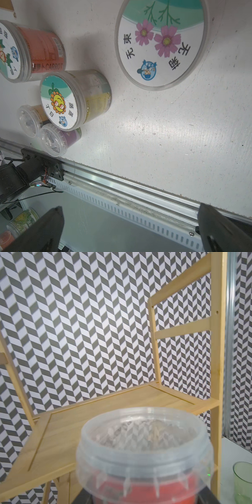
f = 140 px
right shift needed to reach the flower-lidded jar at x=160, y=41?
Answer: Yes
In the gripper's frame, what's the up/down move from the current aim to the flower-lidded jar at x=160, y=41? Roughly is fine.
Answer: 10 cm up
How far away does the flower-lidded jar at x=160, y=41 sit from the point where this was shot? Roughly is fine.
Answer: 12 cm
